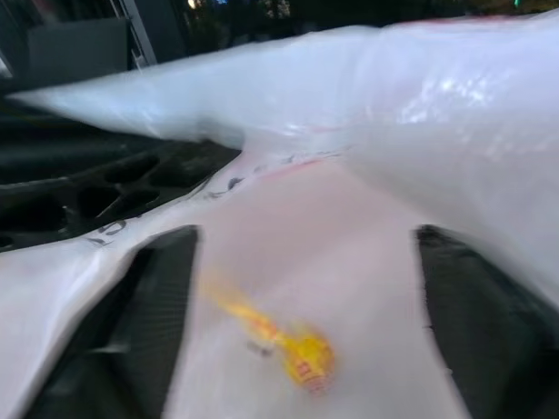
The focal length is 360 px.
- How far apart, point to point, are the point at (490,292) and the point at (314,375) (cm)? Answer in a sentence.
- Measured point to point, the point at (490,292) and the point at (314,375) are 10.5cm apart.
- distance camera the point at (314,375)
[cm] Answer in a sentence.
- From where the picture was taken, the point at (314,375) is about 15.5cm away.
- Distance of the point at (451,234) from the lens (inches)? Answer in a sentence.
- The range from the camera to the point at (451,234) is 3.7in.
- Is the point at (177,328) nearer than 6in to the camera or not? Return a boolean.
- True
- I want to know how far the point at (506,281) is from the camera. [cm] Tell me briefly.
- From the lens, the point at (506,281) is about 7.2cm away.
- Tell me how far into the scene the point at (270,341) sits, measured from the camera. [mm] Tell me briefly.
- The camera is separated from the point at (270,341) by 167mm.
